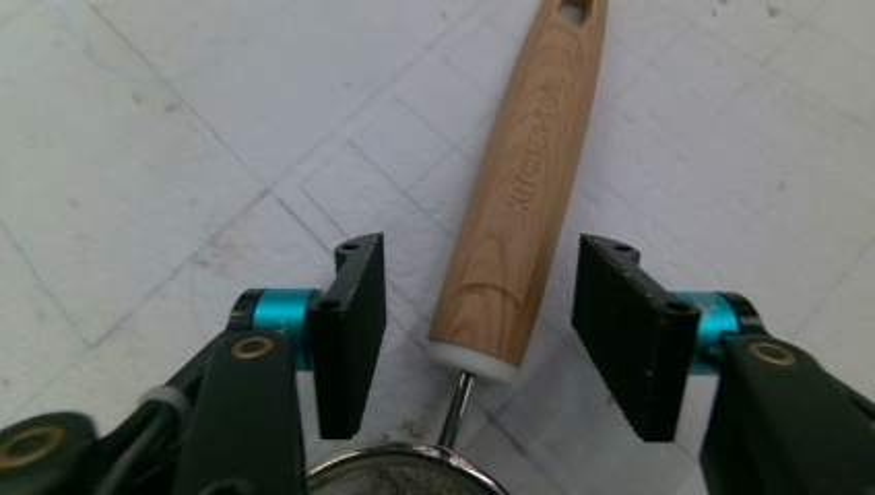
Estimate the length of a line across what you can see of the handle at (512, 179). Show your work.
Real span ≈ 2.2 cm
Endpoints: (479, 169), (568, 196)
Span in the image = √((568 - 479)² + (196 - 169)²) = 93 px
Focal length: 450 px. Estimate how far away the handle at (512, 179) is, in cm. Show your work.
Depth = focal length × real span / span in the image = 450 × 2.2 / 93 = 10.6 cm
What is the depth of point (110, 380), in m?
0.12
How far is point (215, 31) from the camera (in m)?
0.15
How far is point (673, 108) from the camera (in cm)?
12.6
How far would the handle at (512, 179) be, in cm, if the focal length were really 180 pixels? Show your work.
Depth = focal length × real span / span in the image = 180 × 2.2 / 93 = 4.3 cm
